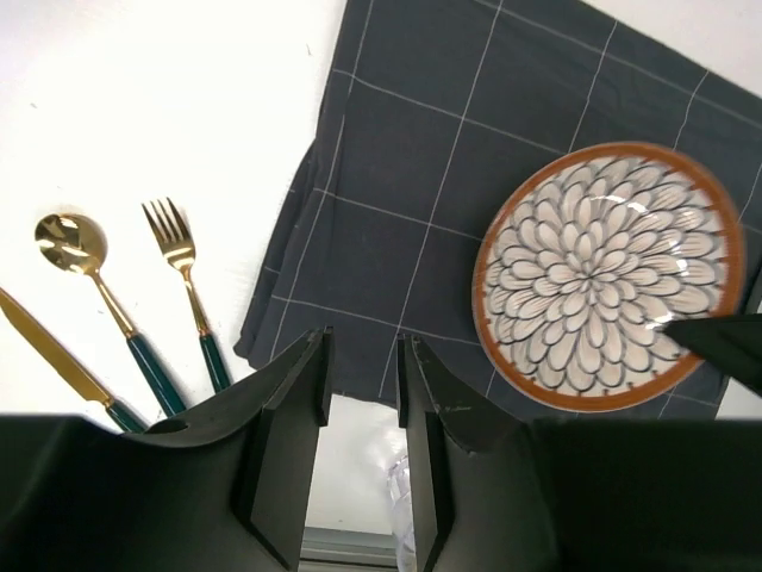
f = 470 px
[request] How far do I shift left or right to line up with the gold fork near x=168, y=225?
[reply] About 15.4 cm left.
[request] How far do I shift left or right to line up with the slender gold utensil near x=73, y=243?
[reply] About 21.6 cm left.
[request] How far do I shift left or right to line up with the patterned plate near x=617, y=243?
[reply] About 19.4 cm right.
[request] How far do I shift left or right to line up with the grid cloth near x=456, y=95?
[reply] About 6.3 cm right.
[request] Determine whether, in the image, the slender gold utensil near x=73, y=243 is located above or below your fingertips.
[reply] The slender gold utensil near x=73, y=243 appears above the fingertips in the image.
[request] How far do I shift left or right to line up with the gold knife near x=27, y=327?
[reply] About 25.7 cm left.
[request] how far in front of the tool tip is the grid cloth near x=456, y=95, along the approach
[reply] The grid cloth near x=456, y=95: 27.2 cm.
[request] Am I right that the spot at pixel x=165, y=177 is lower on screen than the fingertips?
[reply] No.
